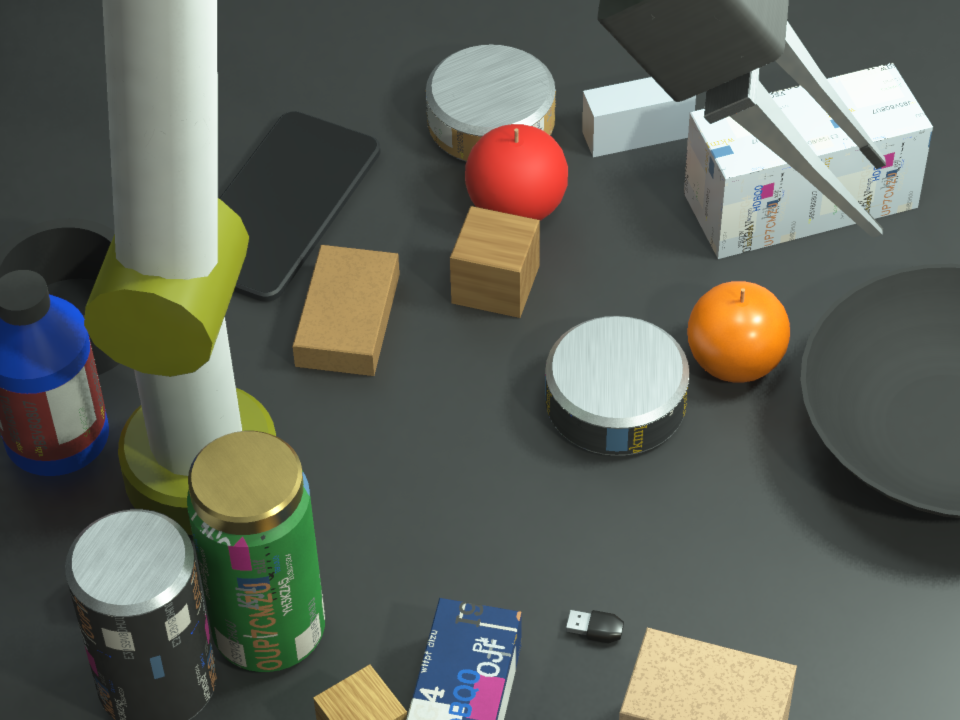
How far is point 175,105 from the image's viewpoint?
1.119m

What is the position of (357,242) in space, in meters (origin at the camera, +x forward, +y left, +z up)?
(1.510, 0.078, 0.075)

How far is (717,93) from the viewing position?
3.348 feet

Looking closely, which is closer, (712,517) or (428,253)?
(712,517)

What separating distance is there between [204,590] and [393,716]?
0.123 meters

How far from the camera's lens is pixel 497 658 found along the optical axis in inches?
50.01

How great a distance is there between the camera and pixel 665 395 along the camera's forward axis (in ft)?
4.536

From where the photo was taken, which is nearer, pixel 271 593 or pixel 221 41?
pixel 271 593

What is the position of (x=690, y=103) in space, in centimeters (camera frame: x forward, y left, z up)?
(153.9, -13.7, 16.7)

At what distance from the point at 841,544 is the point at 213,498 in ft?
1.237

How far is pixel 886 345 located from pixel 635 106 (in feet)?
0.770

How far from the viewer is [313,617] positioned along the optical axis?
1.290 meters

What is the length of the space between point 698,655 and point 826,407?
219 mm

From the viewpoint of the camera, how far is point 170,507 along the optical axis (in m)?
1.345

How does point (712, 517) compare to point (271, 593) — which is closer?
point (271, 593)

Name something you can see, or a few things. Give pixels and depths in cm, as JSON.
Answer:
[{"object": "can", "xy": [487, 96], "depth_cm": 154.2}, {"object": "bottle", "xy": [47, 380], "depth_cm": 133.0}]

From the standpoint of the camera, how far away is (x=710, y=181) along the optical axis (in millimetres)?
1469

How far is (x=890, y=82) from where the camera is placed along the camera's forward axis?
1487 mm
